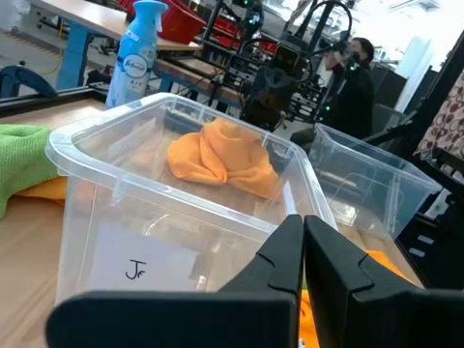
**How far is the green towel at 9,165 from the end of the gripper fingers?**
about 31.1 centimetres

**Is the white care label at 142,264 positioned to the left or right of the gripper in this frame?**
left

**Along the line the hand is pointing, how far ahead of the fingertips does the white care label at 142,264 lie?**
about 7.9 centimetres

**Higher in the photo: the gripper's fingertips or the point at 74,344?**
the gripper's fingertips

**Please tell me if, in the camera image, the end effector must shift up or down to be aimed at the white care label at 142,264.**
down

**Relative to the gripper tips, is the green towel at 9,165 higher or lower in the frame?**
higher

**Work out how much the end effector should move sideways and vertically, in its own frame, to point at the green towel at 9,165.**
25.6 centimetres to the left; 3.2 centimetres down

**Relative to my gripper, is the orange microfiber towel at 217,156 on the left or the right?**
left

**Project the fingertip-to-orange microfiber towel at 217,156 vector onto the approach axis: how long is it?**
about 27.3 centimetres

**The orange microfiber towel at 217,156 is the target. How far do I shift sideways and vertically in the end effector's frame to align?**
8.3 centimetres to the left; 5.2 centimetres down

